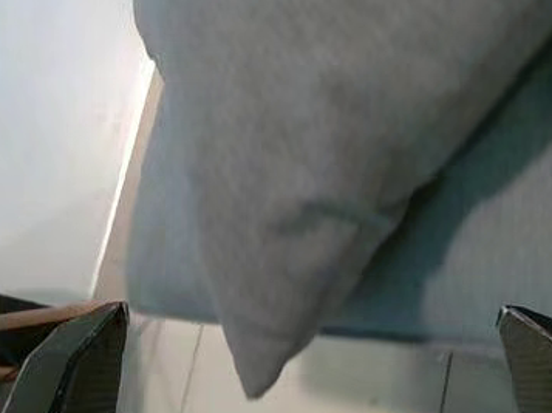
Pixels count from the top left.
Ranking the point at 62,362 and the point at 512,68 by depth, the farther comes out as the point at 512,68.
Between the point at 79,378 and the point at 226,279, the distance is 21.9 centimeters.
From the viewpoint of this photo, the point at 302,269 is 28.8 centimeters away.
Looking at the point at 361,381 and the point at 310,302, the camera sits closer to the point at 310,302.
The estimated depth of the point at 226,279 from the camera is 30.2 centimeters.
